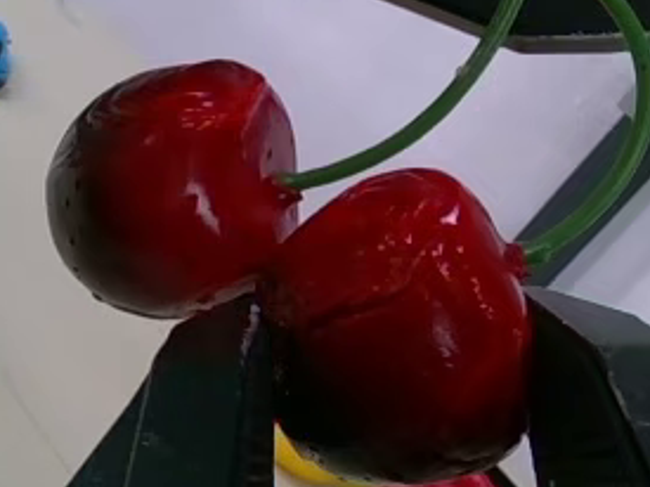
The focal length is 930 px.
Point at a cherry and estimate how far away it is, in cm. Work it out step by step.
Pixel: (171, 206)
Endpoints: (47, 213), (285, 173)
Span in the image = √((285 - 47)² + (213 - 173)²) = 241 px
True span ≈ 2.7 cm
Depth = focal length × true span / span in the image = 930 × 2.7 / 241 = 10.4 cm
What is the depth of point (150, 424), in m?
0.071
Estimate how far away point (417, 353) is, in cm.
8.4
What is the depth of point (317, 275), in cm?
9.0
